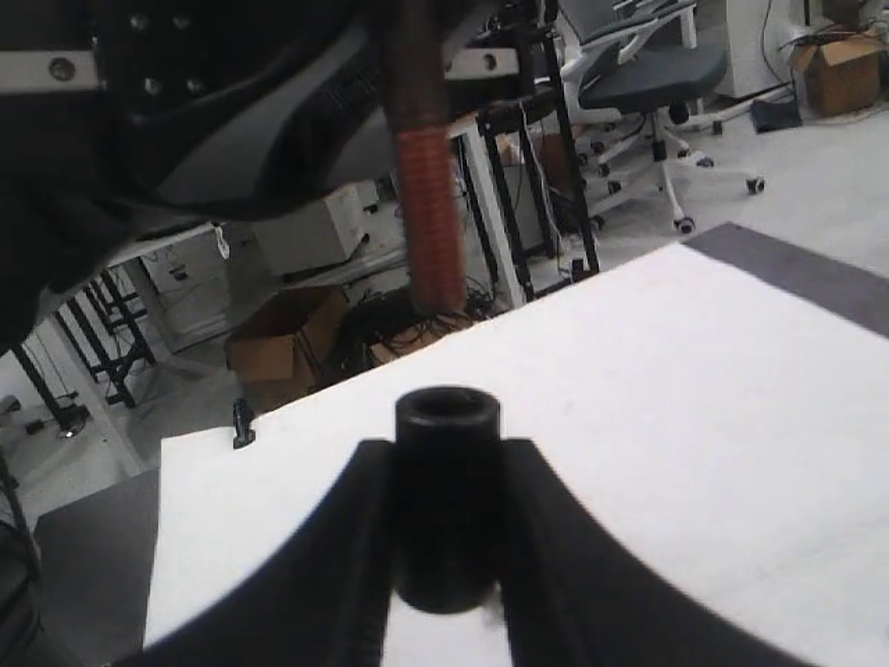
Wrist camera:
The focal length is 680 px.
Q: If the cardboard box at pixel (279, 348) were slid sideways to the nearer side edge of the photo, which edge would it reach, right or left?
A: Left
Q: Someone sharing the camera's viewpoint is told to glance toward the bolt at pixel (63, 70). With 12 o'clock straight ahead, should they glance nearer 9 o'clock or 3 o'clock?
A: 9 o'clock
